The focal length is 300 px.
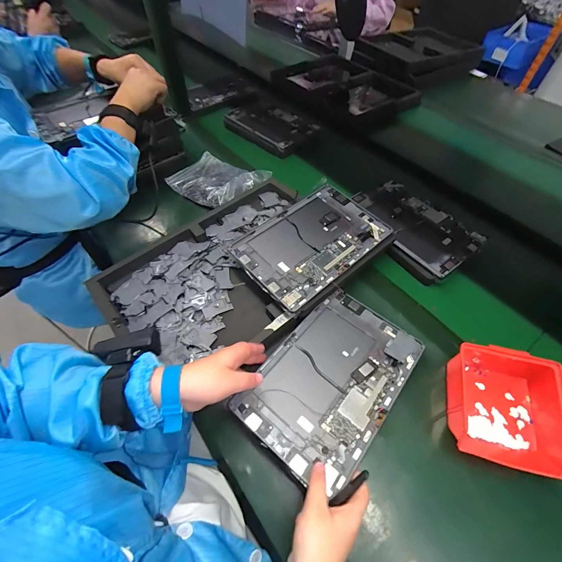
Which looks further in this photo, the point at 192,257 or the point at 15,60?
the point at 15,60

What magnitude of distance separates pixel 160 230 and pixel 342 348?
1.463ft

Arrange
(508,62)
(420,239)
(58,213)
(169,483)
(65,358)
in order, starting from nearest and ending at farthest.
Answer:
(65,358) → (169,483) → (58,213) → (420,239) → (508,62)

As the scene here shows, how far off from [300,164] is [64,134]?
51.6 centimetres

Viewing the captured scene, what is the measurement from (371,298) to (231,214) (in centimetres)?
32.6

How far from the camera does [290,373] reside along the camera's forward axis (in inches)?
16.56

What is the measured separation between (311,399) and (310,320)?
0.392 feet

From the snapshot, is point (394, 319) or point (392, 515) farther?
point (394, 319)

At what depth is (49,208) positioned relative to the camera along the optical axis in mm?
465

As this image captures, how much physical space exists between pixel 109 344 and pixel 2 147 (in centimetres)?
32.4

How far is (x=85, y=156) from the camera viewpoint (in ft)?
1.54

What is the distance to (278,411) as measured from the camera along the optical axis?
38.8 centimetres

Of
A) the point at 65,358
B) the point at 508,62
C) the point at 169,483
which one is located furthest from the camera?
the point at 508,62

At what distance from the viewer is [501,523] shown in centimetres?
35.6

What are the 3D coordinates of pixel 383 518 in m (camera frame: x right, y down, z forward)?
(0.122, 0.284, 0.356)

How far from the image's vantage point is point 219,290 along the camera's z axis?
0.51 meters

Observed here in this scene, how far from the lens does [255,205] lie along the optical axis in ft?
2.08

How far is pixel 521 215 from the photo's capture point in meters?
0.70

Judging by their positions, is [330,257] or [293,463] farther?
[330,257]

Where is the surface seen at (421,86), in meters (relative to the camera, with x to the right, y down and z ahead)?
(0.487, -0.677, 1.038)

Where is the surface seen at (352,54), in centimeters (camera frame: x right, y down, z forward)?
(26.1, -82.7, 108.8)

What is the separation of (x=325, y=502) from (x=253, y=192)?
545 mm

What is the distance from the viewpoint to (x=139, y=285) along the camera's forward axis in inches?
20.39
